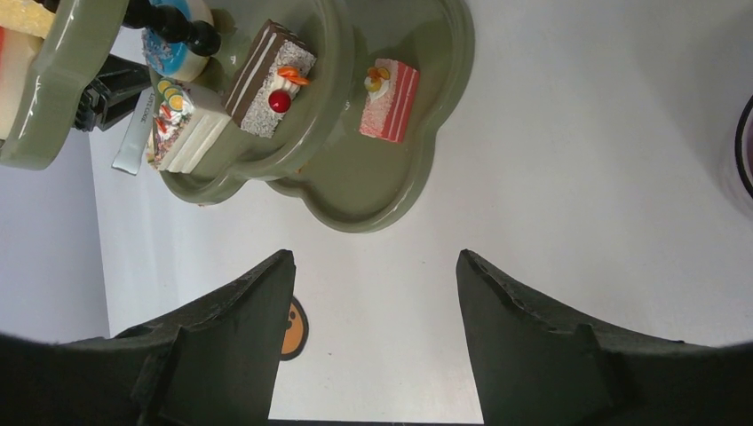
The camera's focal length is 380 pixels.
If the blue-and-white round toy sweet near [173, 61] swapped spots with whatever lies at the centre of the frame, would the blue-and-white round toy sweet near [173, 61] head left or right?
right
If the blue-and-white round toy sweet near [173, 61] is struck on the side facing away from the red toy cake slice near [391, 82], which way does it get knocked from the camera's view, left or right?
right
